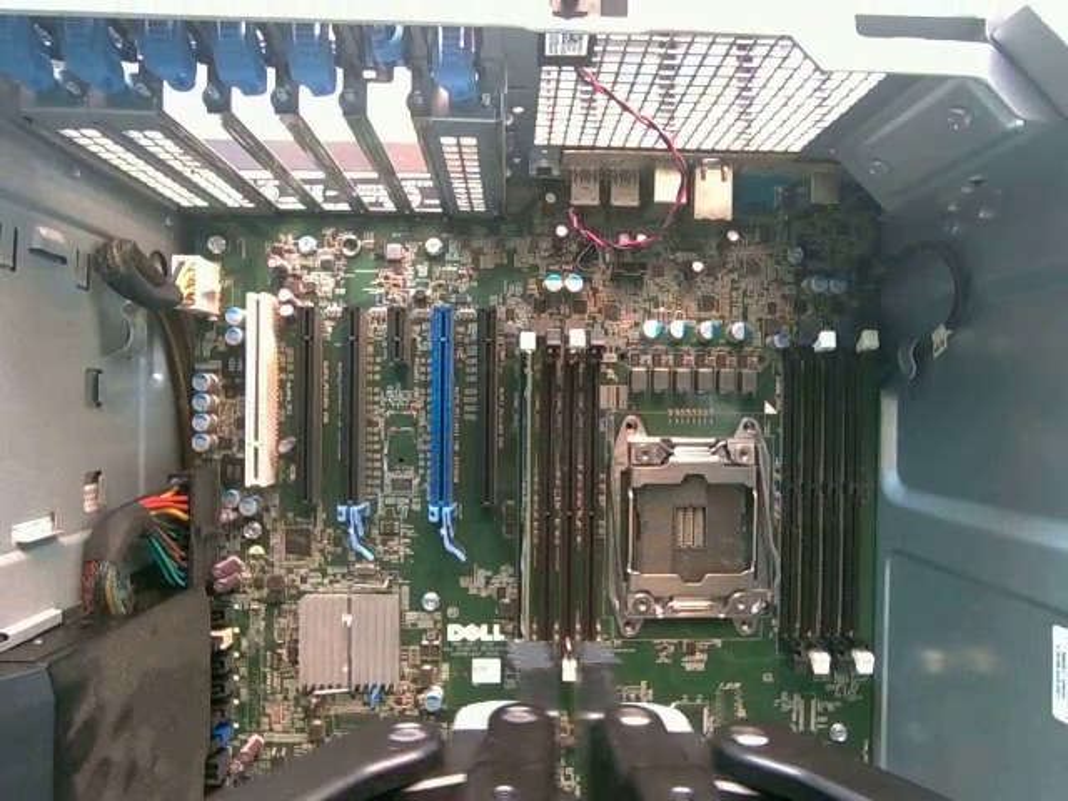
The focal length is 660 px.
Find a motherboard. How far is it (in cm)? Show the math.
Location: (484, 438)
Edge pixels: (225, 492), (874, 469)
Apparent size = sqrt((874 - 225)^2 + (492 - 469)^2) = 649 px
Physical size: about 30.4 cm
Distance from the camera = focal length * physical size / apparent size = 660 * 30.4 / 649 = 30.9 cm
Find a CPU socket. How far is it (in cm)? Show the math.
Location: (691, 509)
Edge pixels: (690, 438), (692, 619)
Apparent size = sqrt((692 - 690)^2 + (619 - 438)^2) = 181 px
Physical size: about 8.4 cm
Distance from the camera = focal length * physical size / apparent size = 660 * 8.4 / 181 = 30.6 cm
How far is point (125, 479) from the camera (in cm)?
26.3
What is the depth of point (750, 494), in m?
0.310
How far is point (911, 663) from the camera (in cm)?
28.9
